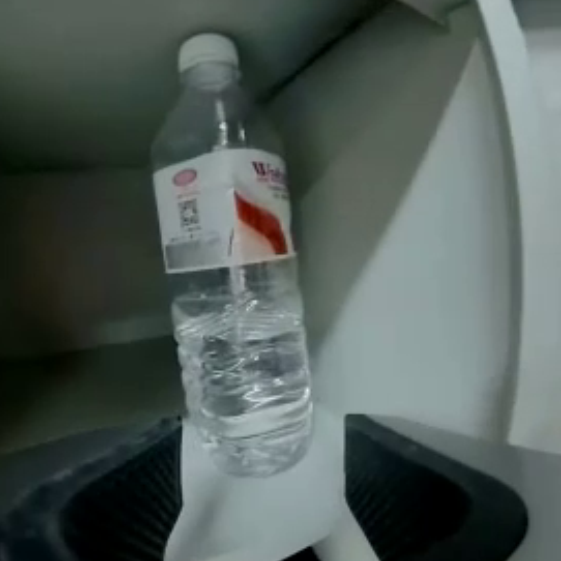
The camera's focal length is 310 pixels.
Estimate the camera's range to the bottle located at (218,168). 13.0 centimetres
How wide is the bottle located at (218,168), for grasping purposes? 6.3 centimetres
